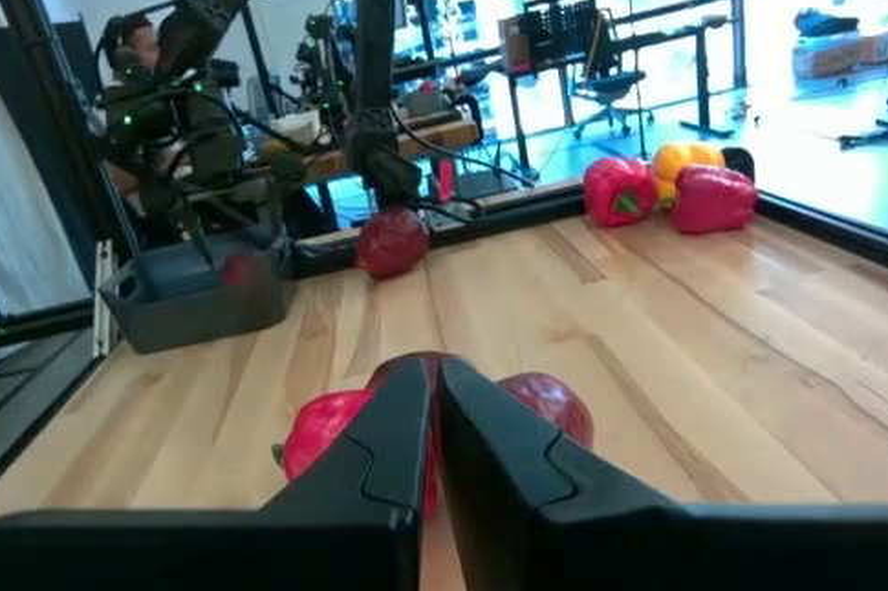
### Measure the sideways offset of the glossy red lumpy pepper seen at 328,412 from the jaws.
Roughly 4.4 centimetres to the left.

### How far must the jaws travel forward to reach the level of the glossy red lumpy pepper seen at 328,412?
20.1 centimetres forward.

